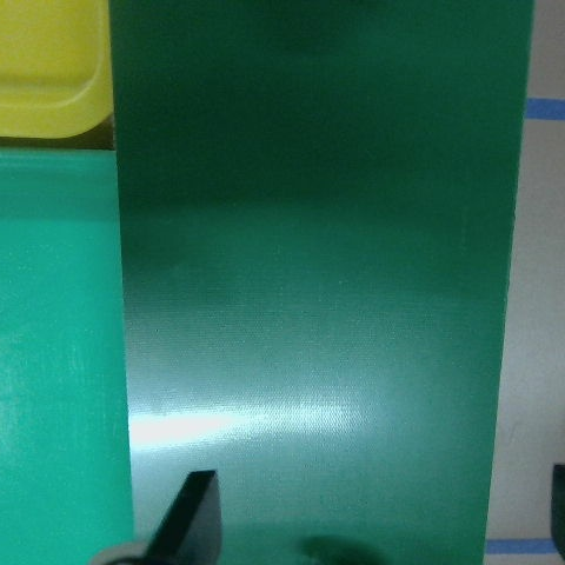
For the arm to point straight at the yellow tray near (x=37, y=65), its up/down shift in the gripper's own frame is 5.8 inches up.
Aligning the TCP with the yellow tray requires a shift to the left.
Ignoring sideways offset, the yellow tray is ahead of the fingertips along the gripper's pointing direction by 4.3 inches.
